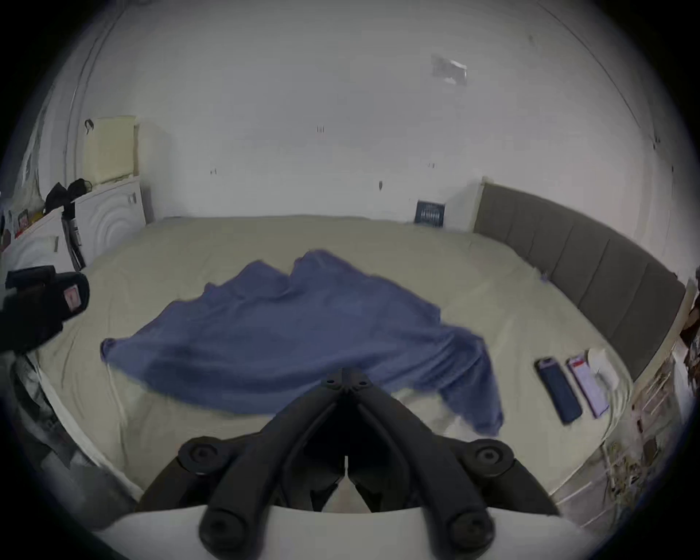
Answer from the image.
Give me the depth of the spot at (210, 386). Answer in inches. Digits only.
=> 7.9
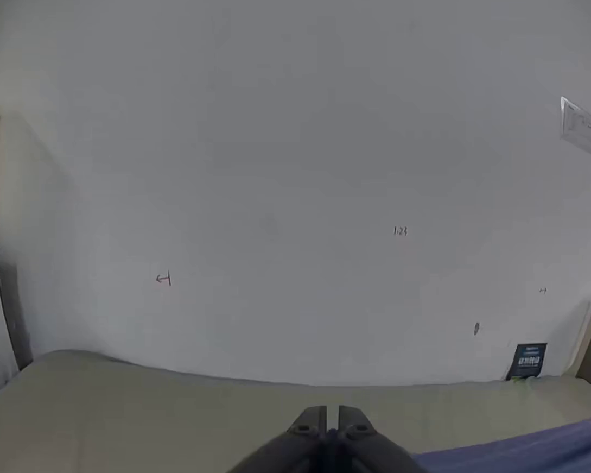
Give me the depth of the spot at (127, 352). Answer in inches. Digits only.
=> 33.4
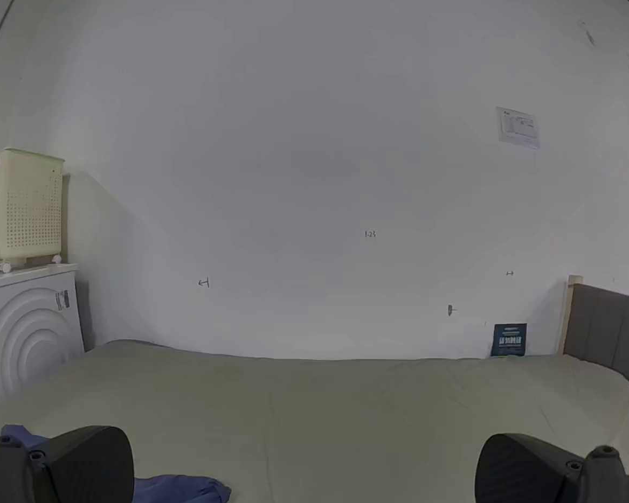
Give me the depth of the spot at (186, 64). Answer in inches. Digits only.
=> 44.6
